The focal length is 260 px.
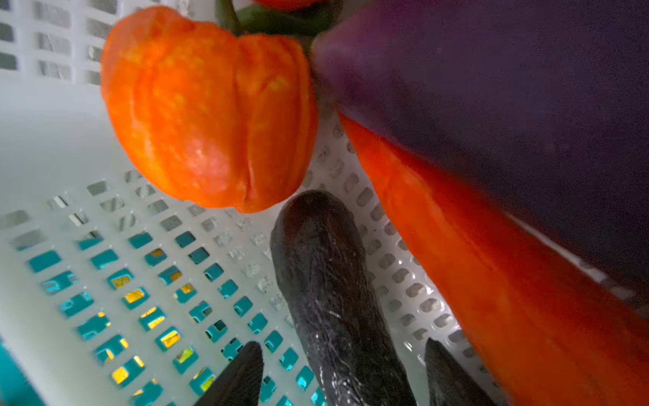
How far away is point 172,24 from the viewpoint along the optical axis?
74 millimetres

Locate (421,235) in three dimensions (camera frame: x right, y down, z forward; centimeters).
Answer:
(3.0, 0.9, 7.6)

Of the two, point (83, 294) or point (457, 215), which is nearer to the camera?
point (457, 215)

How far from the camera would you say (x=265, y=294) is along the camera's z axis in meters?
0.127

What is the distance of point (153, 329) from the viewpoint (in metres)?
0.104

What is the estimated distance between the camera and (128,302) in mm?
106

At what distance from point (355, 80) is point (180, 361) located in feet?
0.373

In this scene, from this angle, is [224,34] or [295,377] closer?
[224,34]

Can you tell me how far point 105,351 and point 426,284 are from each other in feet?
0.428

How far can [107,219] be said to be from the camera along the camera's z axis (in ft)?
0.389

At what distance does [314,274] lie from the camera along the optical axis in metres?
0.098

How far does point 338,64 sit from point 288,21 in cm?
3.5

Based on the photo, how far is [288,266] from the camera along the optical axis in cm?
10.5

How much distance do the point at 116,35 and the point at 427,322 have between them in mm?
157

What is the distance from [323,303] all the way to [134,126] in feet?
0.259

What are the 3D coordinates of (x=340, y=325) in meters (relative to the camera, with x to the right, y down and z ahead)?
(0.006, 0.042, 0.094)

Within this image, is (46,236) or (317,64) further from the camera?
(46,236)

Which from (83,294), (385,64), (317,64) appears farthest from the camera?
(83,294)

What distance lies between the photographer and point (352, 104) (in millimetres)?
78

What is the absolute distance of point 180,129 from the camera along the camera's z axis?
0.239ft

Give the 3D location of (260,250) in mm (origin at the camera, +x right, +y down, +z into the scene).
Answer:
(-33, 24, 138)

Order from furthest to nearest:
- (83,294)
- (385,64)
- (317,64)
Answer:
(83,294) > (317,64) > (385,64)

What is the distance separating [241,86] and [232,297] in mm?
87
